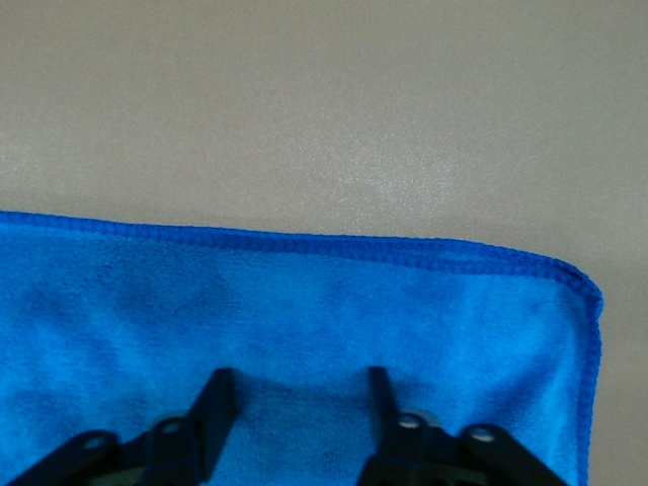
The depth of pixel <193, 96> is 6 in.
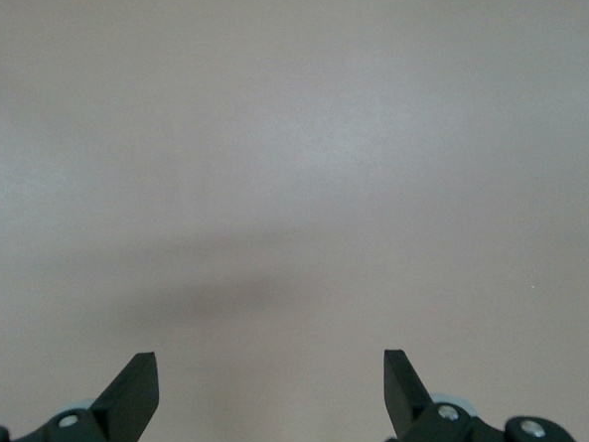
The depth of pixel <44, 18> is 24 in.
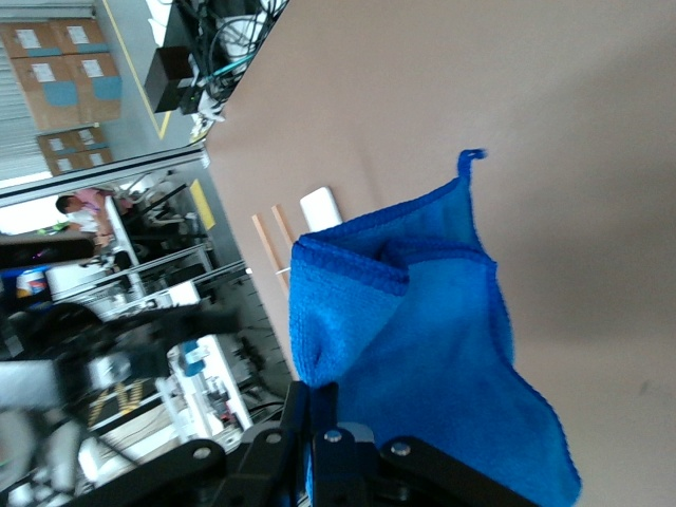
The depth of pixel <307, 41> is 28 in.
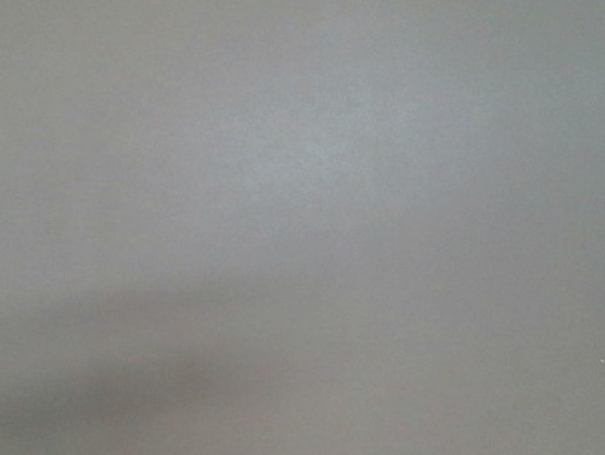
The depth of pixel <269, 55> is 24 in.
